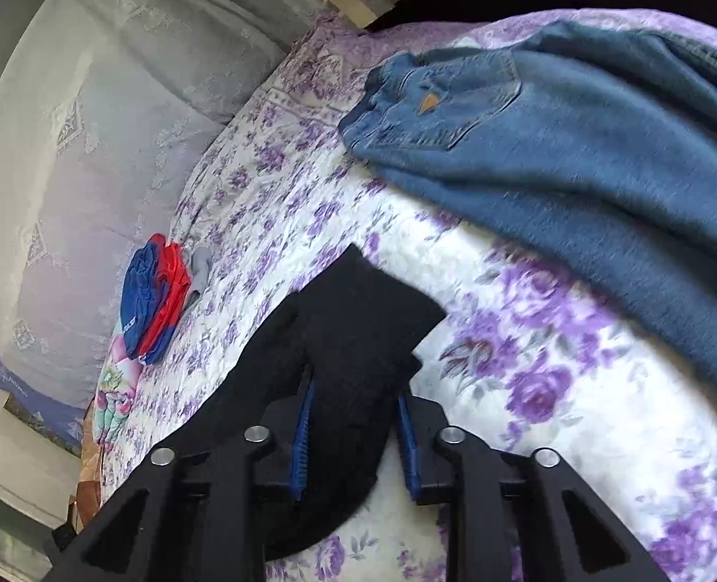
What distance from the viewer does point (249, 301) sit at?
0.317 meters

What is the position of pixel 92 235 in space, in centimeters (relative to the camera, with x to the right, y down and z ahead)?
(-85.6, -18.4, 73.9)

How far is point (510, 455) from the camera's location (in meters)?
0.069

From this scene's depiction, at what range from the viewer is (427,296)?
0.129m

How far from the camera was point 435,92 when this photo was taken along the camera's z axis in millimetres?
216

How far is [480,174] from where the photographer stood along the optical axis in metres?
0.135

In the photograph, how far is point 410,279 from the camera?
149 mm

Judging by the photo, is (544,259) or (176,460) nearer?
(176,460)

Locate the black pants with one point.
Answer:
[355,335]

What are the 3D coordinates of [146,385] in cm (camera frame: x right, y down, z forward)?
(-49.9, 22.1, 59.8)

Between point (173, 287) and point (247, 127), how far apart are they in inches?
15.80

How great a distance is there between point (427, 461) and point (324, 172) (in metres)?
0.360

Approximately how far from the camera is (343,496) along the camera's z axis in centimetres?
9.9

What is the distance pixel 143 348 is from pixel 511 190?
26.79 inches

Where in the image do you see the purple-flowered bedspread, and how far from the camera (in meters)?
[535, 407], 0.076 meters

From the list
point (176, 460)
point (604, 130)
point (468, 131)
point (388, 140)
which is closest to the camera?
point (176, 460)

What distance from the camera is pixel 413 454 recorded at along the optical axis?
0.073 m

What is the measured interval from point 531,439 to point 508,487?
0.019 m

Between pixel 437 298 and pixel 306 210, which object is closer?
pixel 437 298
